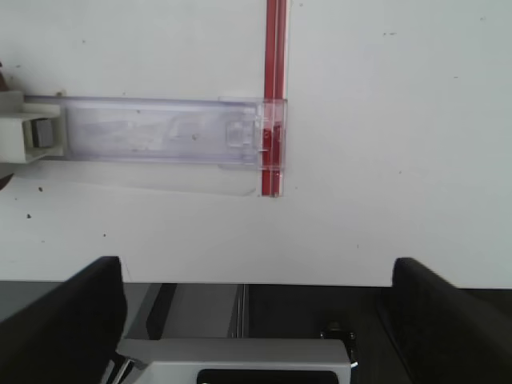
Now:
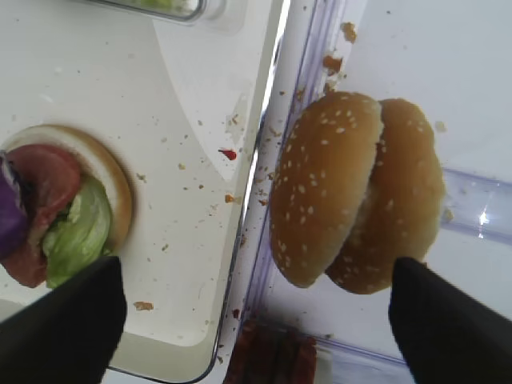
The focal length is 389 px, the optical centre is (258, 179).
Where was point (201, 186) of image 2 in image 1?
out of view
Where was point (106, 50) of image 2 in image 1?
out of view
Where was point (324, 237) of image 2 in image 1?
out of view
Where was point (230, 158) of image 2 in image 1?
out of view
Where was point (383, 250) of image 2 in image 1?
out of view
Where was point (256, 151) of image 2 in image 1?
out of view
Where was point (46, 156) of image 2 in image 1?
out of view
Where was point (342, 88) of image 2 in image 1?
out of view
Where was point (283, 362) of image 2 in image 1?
out of view
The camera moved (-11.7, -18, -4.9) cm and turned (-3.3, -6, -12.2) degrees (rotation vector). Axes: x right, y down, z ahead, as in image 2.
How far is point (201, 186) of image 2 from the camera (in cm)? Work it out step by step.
In image 1: out of view, so can't triangulate
Estimated depth ≈ 24.0 cm
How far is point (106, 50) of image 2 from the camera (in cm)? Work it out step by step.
In image 1: out of view, so can't triangulate
Estimated depth ≈ 22.3 cm
